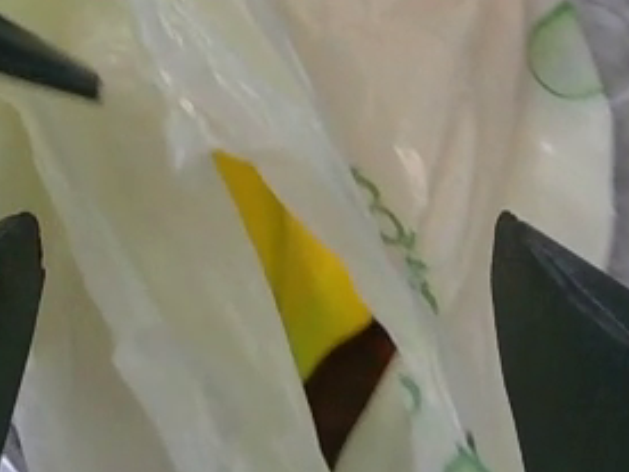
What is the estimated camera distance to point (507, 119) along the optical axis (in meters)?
0.235

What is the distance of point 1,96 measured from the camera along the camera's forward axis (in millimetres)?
225

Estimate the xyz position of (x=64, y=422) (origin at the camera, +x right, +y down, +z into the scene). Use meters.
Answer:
(-0.065, 0.048, 0.238)

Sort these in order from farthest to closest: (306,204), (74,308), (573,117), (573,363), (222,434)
(573,117) > (74,308) > (222,434) > (306,204) > (573,363)

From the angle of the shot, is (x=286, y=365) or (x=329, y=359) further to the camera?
(x=329, y=359)

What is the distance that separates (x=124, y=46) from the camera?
201 millimetres

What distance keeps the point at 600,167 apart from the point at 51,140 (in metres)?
0.163

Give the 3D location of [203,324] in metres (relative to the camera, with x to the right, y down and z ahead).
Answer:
(-0.024, 0.019, 0.198)

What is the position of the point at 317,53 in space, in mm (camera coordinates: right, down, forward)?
(1, -40, 192)

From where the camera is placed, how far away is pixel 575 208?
0.265m

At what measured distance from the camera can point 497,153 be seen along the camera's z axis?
0.744ft

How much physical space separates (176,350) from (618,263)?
195mm

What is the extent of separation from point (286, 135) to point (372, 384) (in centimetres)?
12.9

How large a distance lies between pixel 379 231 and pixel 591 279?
0.212 feet

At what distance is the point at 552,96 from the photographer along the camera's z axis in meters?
0.262

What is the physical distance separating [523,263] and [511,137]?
0.377 ft

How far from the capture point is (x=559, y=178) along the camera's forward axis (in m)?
0.261

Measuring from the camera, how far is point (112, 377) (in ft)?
0.749

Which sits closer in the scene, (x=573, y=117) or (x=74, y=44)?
(x=74, y=44)

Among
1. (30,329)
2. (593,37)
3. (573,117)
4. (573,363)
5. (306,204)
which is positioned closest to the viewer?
(573,363)

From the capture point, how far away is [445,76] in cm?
21.2

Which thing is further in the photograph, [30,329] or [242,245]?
[242,245]

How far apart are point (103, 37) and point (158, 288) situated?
0.193 feet
